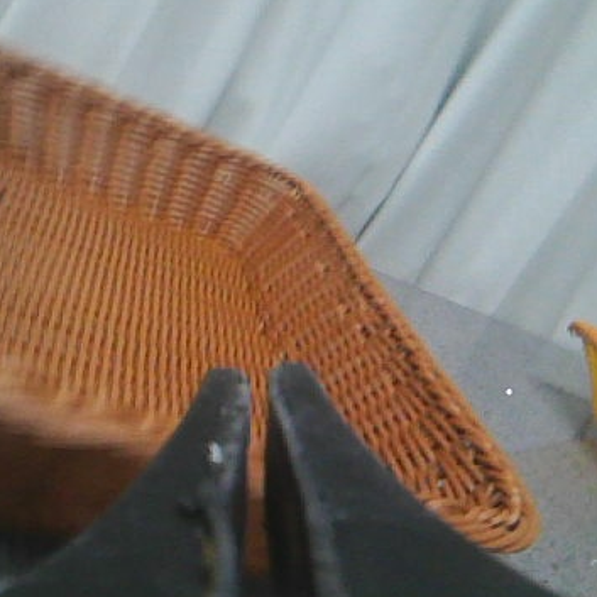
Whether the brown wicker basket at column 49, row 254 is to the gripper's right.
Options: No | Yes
No
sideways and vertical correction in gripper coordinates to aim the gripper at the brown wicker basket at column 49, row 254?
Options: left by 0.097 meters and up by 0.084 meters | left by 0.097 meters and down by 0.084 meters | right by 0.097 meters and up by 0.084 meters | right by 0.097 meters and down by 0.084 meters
left by 0.097 meters and down by 0.084 meters
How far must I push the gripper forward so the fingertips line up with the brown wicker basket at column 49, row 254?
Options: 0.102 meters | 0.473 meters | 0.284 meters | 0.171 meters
0.284 meters
